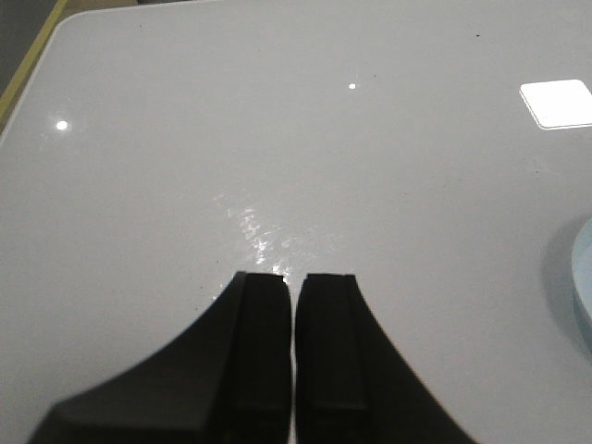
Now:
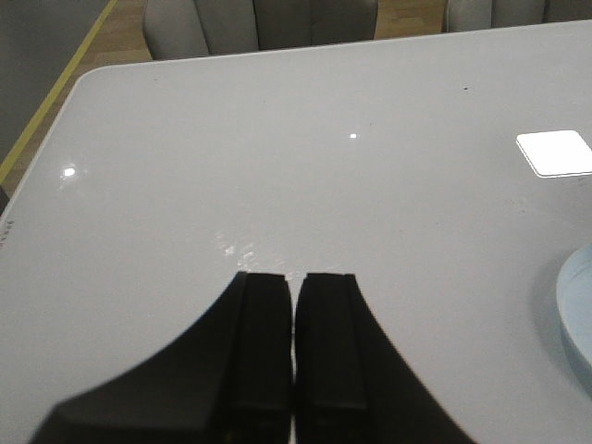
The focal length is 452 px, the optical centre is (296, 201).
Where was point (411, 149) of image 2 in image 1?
[417, 104]
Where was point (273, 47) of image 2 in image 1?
out of view
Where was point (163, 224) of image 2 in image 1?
[152, 187]
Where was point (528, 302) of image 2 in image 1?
[540, 271]
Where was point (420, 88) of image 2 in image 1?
[428, 35]
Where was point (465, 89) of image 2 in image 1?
[477, 36]
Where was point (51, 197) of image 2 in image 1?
[32, 157]
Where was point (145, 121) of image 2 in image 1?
[130, 73]
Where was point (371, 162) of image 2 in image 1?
[374, 119]
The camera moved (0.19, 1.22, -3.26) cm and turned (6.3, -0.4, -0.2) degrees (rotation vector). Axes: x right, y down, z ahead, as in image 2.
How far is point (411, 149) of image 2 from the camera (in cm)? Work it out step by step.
Same point in image 1: (417, 104)
Lens distortion: small
With the camera's turn undone = (417, 104) rotated by (-6.3, 0.4, 0.2) degrees = (419, 155)
Disparity in x = 419 − 411 = 8 px, too small to triangulate
Depth ≈ 58.5 cm
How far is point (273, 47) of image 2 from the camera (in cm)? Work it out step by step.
Same point in image 1: out of view, so can't triangulate
Depth ≈ 106.7 cm
